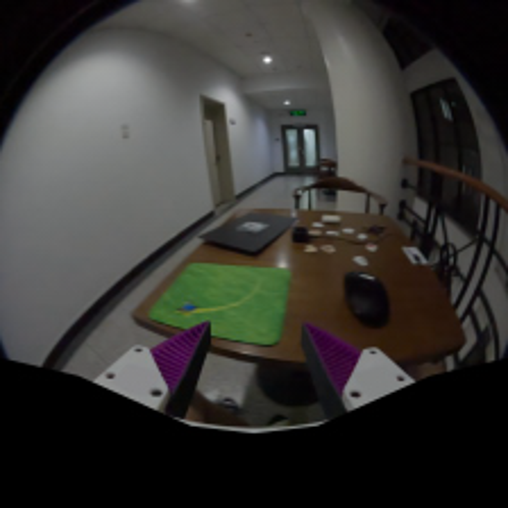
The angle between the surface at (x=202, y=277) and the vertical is 90 deg.
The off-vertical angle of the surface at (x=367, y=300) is 28 deg.
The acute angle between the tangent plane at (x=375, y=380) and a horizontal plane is 25 deg.
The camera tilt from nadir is 61 deg.
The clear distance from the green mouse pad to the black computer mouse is 10 cm.
